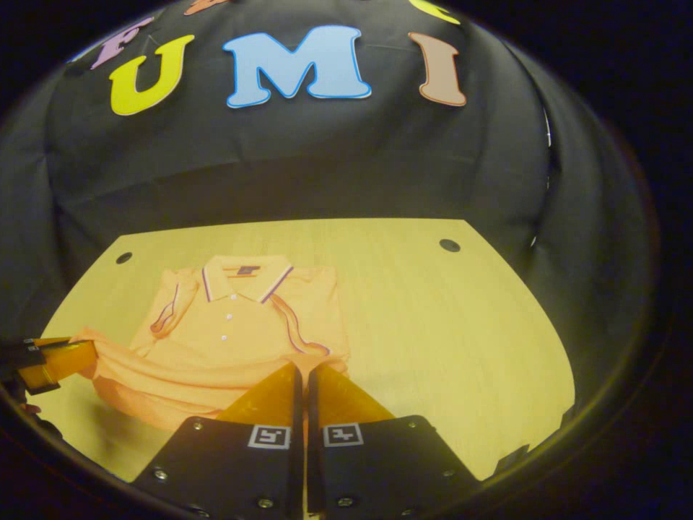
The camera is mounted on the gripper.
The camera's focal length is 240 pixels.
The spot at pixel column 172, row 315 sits 26.6 centimeters from the camera.
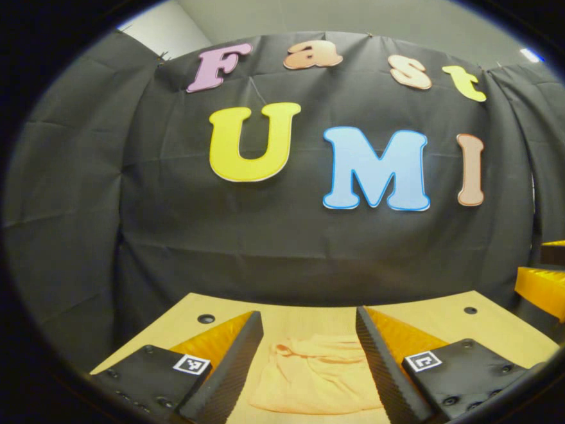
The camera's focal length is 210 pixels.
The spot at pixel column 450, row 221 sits 58.8 centimeters from the camera.
